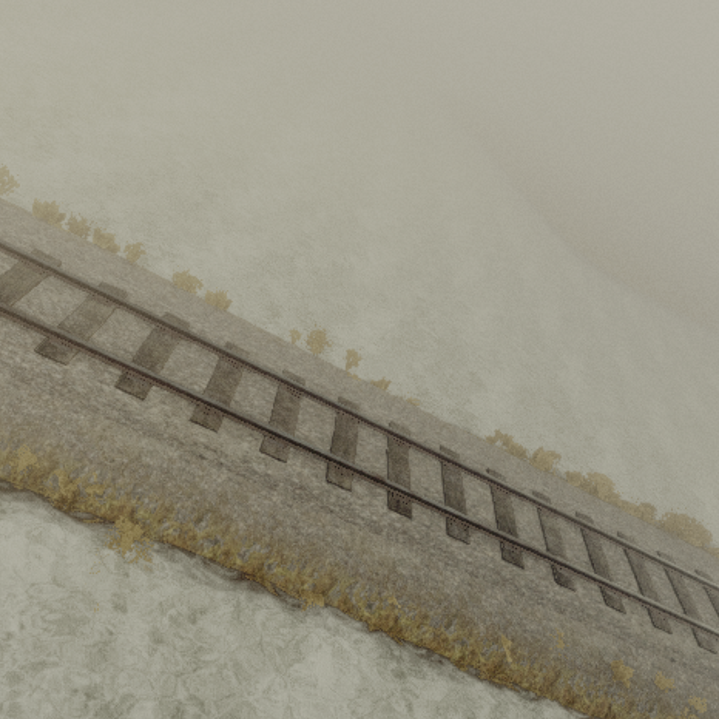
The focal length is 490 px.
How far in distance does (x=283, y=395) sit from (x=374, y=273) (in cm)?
1008

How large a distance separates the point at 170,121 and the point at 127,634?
64.5ft

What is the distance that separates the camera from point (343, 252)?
19374 millimetres

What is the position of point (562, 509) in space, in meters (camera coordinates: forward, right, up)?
(13.05, 5.15, -3.89)

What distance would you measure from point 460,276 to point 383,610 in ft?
58.4

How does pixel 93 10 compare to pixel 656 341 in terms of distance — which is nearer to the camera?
pixel 93 10

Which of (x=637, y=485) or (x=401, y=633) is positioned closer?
(x=401, y=633)

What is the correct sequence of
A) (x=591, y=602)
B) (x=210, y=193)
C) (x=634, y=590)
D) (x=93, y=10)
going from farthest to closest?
(x=93, y=10), (x=210, y=193), (x=634, y=590), (x=591, y=602)

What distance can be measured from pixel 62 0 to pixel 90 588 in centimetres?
2871

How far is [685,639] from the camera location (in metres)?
12.0

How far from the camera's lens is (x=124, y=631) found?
676 cm

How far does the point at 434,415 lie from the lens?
1447 cm

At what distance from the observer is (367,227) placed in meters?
22.5

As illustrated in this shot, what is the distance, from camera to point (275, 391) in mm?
10500

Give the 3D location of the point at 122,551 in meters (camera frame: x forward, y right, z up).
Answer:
(7.13, -3.62, -2.93)

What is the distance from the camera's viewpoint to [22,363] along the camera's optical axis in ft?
25.5

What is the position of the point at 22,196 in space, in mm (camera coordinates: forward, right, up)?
(12117, -8673, 4171)

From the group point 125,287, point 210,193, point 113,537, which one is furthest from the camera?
point 210,193

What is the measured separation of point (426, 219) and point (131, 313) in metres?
20.7

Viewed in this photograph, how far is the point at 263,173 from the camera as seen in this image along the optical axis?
2089cm

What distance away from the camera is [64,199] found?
1287cm

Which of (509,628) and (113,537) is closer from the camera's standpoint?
(113,537)
